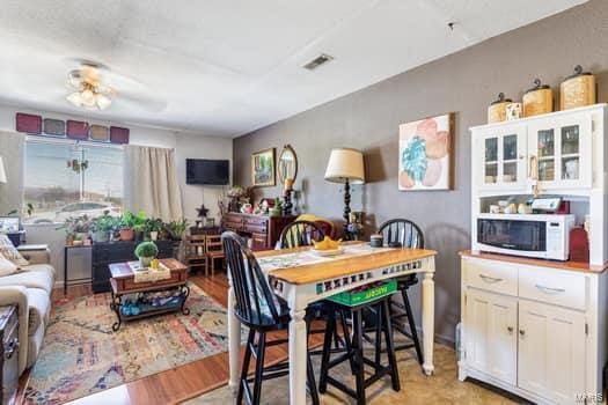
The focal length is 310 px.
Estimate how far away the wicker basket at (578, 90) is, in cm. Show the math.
Endpoints: (578, 64), (578, 107)
Real size ~ 25.3 cm
Apparent size = 107 - 64 = 43 px
Depth = focal length * real size / apparent size = 310 * 25.3 / 43 = 182.4 cm
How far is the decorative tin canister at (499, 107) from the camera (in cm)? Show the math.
Endpoints: (502, 92), (491, 123)
Real size ~ 23.3 cm
Apparent size = sqrt((502 - 491)**2 + (123 - 92)**2) = 33 px
Depth = focal length * real size / apparent size = 310 * 23.3 / 33 = 218.9 cm
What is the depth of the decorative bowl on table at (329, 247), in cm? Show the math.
Endpoints: (313, 245), (341, 245)
Real size ~ 20.1 cm
Apparent size = 341 - 313 = 28 px
Depth = focal length * real size / apparent size = 310 * 20.1 / 28 = 222.5 cm
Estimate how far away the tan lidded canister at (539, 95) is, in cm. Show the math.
Endpoints: (537, 77), (537, 114)
Real size ~ 24.1 cm
Apparent size = 114 - 77 = 37 px
Depth = focal length * real size / apparent size = 310 * 24.1 / 37 = 201.9 cm
